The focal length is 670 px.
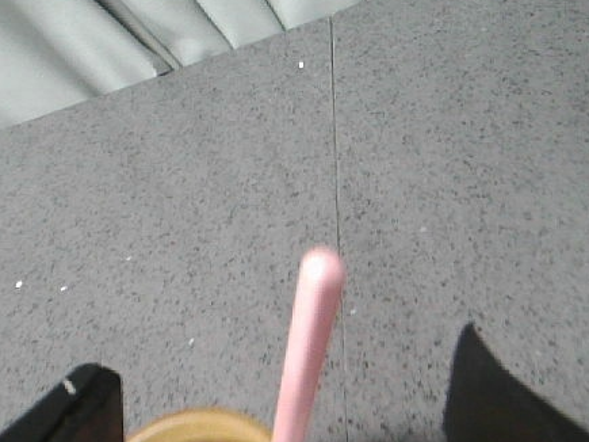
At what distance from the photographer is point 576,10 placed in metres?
0.441

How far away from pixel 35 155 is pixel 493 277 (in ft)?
1.383

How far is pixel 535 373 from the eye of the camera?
0.311 metres

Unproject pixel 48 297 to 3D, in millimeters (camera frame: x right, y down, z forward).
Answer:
(-176, 55, 471)

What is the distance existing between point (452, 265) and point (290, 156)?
0.150 meters

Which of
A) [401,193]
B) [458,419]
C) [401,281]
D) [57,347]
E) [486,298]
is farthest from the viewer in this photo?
[57,347]

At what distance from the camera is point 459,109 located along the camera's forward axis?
1.403ft

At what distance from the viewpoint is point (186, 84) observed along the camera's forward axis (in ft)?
1.849

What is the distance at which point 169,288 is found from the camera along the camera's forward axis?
0.431m

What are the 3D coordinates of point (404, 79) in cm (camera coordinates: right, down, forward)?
(7.5, -9.7, 46.4)

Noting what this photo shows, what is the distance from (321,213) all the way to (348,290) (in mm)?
63

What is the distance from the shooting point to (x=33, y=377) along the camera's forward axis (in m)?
0.430

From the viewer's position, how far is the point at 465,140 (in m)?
0.411

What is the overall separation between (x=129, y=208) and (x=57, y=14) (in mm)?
173

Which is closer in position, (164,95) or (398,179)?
(398,179)

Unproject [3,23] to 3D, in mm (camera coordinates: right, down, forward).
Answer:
(-239, -162, 542)

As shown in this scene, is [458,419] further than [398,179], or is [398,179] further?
[398,179]

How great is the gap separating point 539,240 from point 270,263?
15.4cm

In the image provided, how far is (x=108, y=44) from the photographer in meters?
0.557

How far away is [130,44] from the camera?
55.3cm

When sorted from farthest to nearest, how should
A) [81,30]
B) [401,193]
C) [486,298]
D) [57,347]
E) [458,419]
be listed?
[81,30] → [57,347] → [401,193] → [486,298] → [458,419]

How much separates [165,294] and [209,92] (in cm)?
19.1

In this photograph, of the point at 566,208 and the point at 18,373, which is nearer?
the point at 566,208
